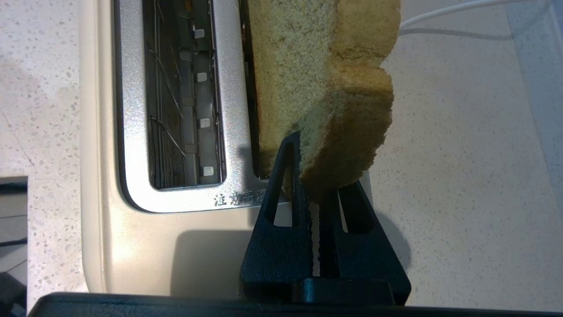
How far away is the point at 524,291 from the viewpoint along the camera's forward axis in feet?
1.13

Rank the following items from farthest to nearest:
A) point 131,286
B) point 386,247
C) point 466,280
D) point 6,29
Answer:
point 466,280 → point 6,29 → point 131,286 → point 386,247

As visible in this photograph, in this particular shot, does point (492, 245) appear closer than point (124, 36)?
No

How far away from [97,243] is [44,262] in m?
0.20

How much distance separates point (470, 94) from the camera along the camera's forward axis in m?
0.37

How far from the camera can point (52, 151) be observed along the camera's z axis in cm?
24.9

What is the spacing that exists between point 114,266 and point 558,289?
0.50m

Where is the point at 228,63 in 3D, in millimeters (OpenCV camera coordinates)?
(-25, -44, 128)

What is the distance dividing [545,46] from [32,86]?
1.978 feet

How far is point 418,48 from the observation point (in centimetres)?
36.6

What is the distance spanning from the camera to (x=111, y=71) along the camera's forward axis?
113mm

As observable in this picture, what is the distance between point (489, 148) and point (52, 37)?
0.51 meters

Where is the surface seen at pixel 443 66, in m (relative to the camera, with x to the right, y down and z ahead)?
(0.214, -0.125, 0.371)

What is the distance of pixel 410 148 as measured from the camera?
0.34 m

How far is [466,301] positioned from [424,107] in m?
0.24

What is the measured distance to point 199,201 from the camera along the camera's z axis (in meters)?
0.11

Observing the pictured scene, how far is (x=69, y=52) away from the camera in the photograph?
0.865ft

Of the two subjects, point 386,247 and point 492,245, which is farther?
point 492,245

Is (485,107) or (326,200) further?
(485,107)

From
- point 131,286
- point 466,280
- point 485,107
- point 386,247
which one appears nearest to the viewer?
point 386,247

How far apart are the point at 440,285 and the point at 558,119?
0.28 m

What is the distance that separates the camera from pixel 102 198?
0.11 m

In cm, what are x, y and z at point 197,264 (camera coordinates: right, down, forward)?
(-3.3, 4.1, 10.9)
